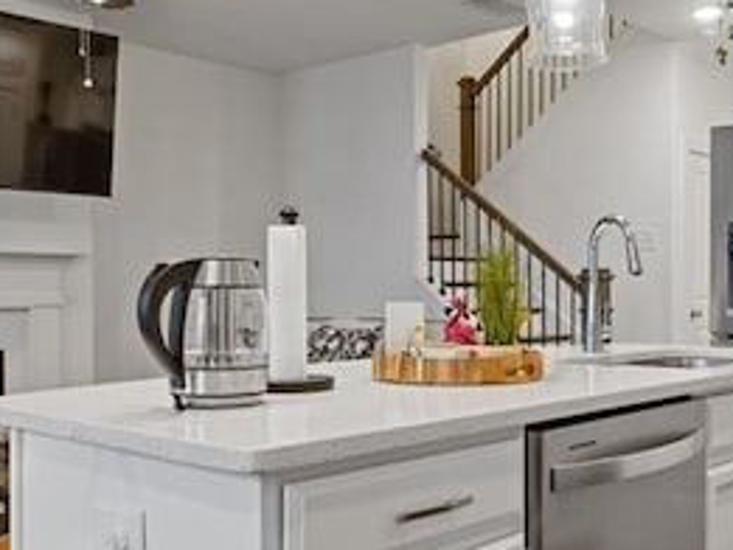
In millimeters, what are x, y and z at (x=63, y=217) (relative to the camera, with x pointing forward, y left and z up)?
(5761, 1742, 331)

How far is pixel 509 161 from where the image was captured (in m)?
7.21

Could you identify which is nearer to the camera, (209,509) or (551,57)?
(209,509)

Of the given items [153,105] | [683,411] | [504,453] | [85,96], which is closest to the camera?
[504,453]

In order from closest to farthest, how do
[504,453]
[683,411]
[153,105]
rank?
[504,453] → [683,411] → [153,105]

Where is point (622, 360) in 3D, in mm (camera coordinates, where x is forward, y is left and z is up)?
(2611, -721, -241)

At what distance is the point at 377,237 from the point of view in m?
6.51

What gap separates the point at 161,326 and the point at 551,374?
945mm

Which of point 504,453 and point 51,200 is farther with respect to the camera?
point 51,200

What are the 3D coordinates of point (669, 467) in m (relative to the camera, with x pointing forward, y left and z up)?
(1.85, -0.61, -0.39)

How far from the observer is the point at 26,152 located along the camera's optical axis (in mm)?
5155

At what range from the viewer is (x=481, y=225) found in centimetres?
678

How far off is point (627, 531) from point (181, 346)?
891 mm

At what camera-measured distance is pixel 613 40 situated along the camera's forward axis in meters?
6.54

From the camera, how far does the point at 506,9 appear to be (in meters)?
5.55

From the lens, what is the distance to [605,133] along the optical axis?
6638 mm

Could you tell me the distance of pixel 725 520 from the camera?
2.09 m

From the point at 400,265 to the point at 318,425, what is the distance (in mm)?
5023

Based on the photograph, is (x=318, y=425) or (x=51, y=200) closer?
(x=318, y=425)

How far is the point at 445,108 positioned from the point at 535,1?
16.9 ft

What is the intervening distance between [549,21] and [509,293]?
1029 mm

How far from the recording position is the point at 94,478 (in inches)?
58.2

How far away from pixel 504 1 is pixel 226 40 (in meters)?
1.92
